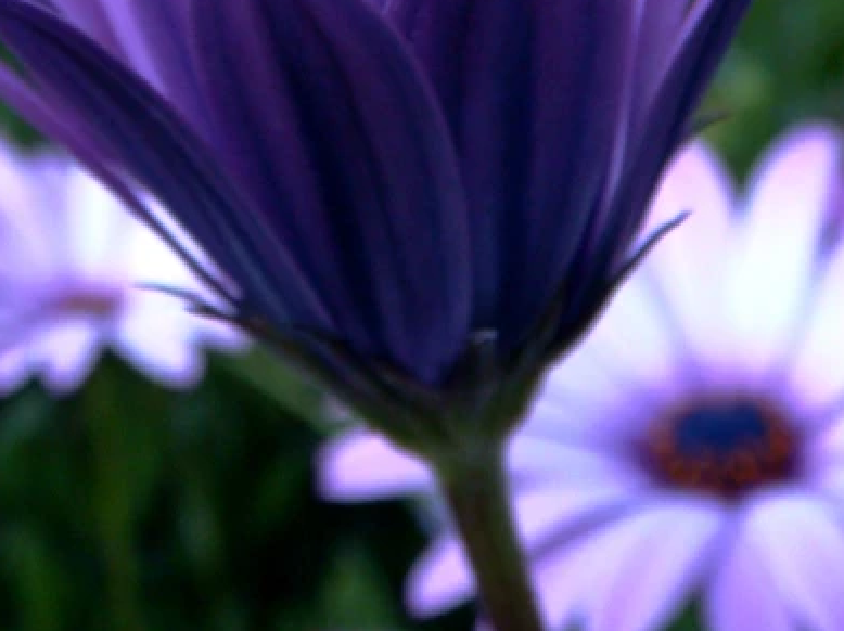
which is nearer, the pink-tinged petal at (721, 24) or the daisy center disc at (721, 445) pink-tinged petal
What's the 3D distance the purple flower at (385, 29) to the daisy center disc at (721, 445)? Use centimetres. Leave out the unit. 9.0
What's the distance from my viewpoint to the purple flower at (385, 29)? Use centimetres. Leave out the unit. 10.7
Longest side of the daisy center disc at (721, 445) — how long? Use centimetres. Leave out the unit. 1.2
